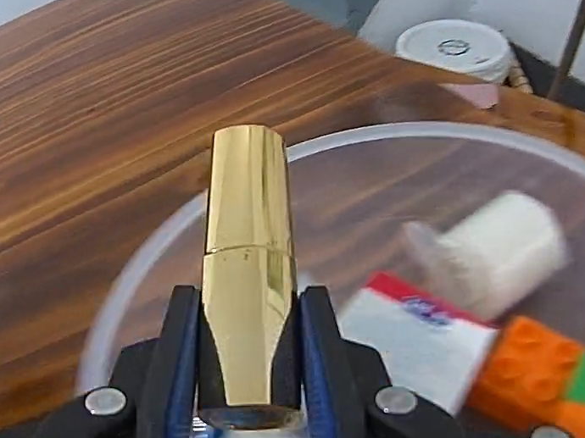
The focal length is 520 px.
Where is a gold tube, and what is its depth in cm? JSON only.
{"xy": [249, 262], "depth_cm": 11.7}
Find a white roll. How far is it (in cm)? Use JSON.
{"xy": [499, 253], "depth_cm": 16.6}
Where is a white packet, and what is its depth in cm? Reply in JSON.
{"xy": [427, 346], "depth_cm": 14.4}
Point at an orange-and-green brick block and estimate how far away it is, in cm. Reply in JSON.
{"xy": [576, 385], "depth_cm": 12.3}
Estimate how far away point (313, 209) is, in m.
0.245
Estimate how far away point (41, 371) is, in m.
0.218
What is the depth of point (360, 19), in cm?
132.8
